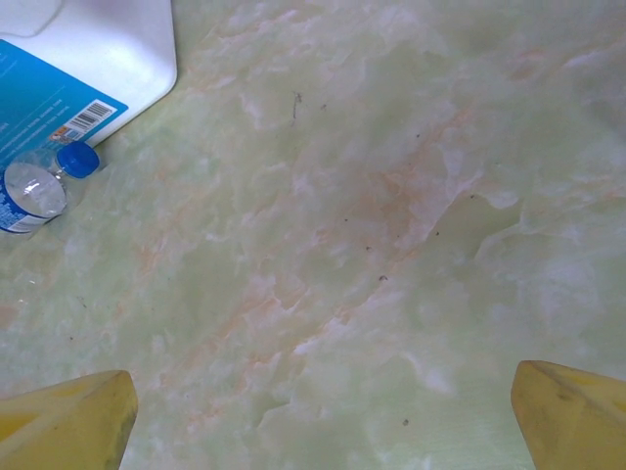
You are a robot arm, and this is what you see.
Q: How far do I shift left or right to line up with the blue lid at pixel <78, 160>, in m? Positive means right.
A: -0.213
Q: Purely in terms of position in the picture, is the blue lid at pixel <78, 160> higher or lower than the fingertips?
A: higher
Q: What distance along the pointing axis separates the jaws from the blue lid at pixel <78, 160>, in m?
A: 0.264
